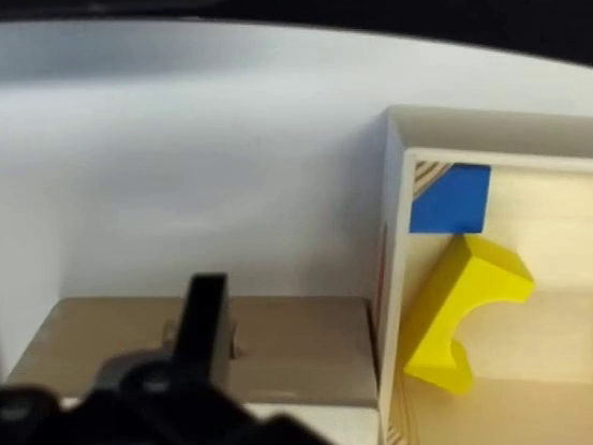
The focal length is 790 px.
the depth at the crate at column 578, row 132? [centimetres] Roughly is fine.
roughly 31 centimetres

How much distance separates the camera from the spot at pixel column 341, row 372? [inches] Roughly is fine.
roughly 11 inches

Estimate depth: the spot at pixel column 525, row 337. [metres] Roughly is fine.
roughly 0.37 metres

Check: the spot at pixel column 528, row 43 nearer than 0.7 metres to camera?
no

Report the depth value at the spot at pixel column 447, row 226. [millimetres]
roughly 336 millimetres

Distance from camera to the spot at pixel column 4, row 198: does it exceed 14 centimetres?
yes

